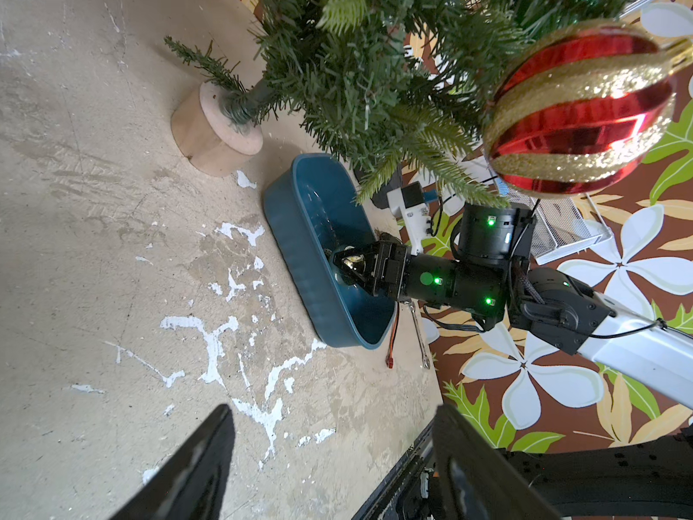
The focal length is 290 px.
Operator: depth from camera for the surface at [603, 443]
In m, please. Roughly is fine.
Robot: 0.61 meters
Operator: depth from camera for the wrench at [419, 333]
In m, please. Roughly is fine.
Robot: 0.70 meters
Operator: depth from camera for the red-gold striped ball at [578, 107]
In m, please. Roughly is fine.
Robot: 0.13 meters
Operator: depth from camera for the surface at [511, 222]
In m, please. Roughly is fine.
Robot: 0.31 meters
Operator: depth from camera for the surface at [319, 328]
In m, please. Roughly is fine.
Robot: 0.36 meters
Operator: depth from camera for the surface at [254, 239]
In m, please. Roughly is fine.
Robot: 0.33 meters
